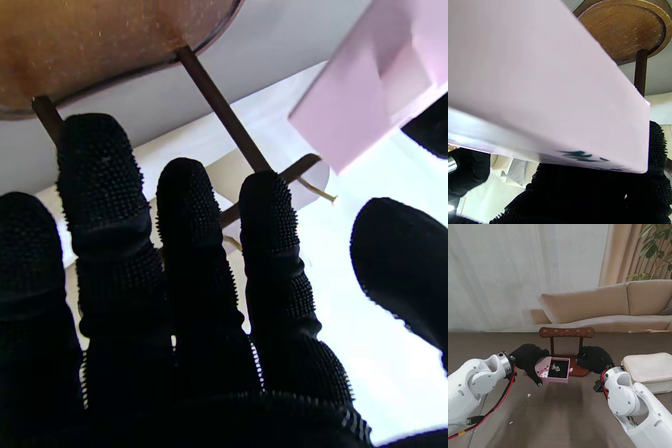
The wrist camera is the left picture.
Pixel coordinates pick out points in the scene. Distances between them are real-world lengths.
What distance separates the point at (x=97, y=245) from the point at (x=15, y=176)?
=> 12.8 inches
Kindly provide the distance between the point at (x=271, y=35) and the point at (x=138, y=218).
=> 16.2 inches
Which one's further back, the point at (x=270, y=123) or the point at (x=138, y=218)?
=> The point at (x=270, y=123)
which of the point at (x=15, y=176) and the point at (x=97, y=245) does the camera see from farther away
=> The point at (x=15, y=176)
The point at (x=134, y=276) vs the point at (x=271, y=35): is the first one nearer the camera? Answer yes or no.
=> Yes
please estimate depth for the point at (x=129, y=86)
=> 12.4 inches
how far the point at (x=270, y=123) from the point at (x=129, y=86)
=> 12.2 inches
